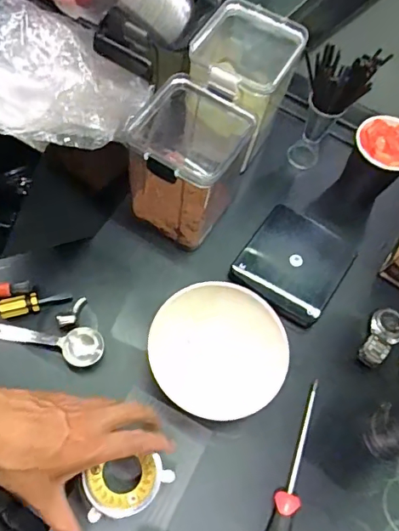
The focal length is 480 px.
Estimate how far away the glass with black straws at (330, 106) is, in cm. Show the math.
Edges: (379, 49), (299, 169)
Physical size ≈ 17.7 cm
Size in the image = √((379 - 299)² + (169 - 49)²) = 144 px
Distance = focal length × physical size / size in the image = 480 × 17.7 / 144 = 59.0 cm
